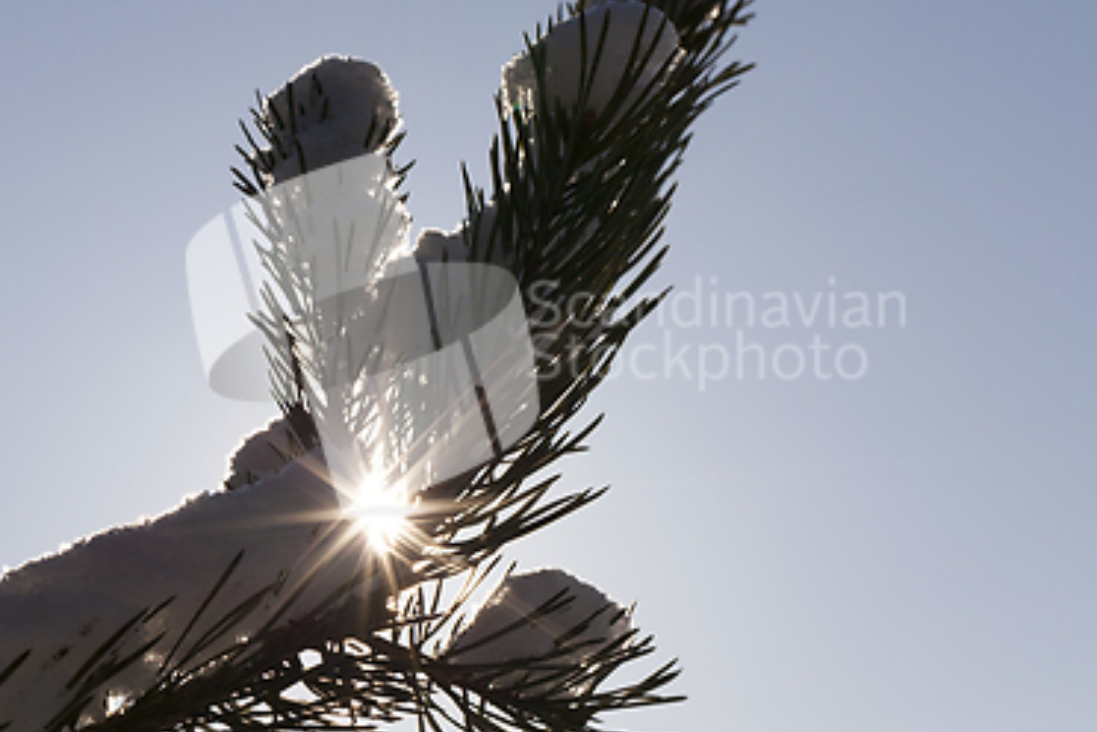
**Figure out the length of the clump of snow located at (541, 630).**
60 mm

